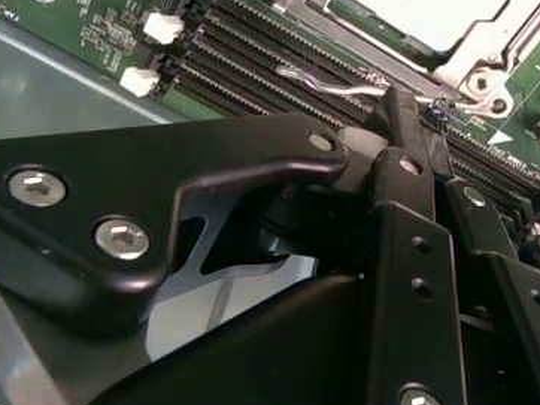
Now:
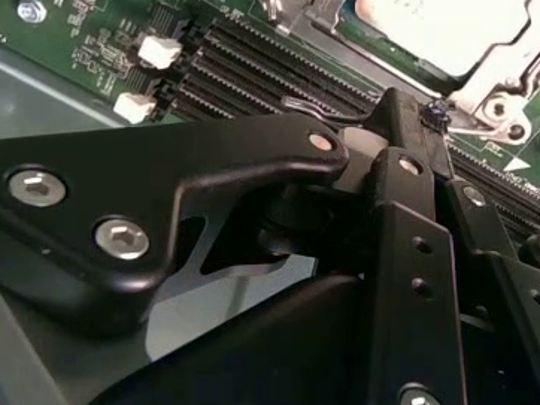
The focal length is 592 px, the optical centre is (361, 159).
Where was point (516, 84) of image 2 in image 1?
[498, 59]
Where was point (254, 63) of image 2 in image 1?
[252, 40]
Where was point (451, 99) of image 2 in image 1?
[436, 74]
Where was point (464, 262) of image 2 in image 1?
on the gripper
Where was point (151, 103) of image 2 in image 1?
[155, 78]
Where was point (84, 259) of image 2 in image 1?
on the gripper
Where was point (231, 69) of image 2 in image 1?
[231, 46]
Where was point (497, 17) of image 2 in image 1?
out of view
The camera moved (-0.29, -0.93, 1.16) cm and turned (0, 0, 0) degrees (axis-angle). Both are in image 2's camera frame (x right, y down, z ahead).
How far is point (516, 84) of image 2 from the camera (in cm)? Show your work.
Match in image 1: (498, 59)
Lens distortion: small
With the camera's turn undone = (498, 59) rotated by (0, 0, 0) degrees = (498, 59)
Disparity in y = 59 − 84 = -25 px
Pixels from centre = 59 − 159 = -100 px
Depth = (focal length × move down − pixels from centre × move ahead) / disparity = (592 × (-0.93) − (-100) × 1.16) / (-25) = (-550.56 − (-116)) / (-25) = -434.56 / (-25) = 17.4 cm
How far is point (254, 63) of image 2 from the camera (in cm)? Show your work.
Match in image 1: (252, 40)
Lens distortion: small
With the camera's turn undone = (252, 40) rotated by (0, 0, 0) degrees = (252, 40)
Disparity in y = 40 − 63 = -23 px
Pixels from centre = 40 − 159 = -119 px
Depth = (focal length × move down − pixels from centre × move ahead) / disparity = (592 × (-0.93) − (-119) × 1.16) / (-23) = (-550.56 − (-138.04)) / (-23) = -412.52 / (-23) = 17.9 cm
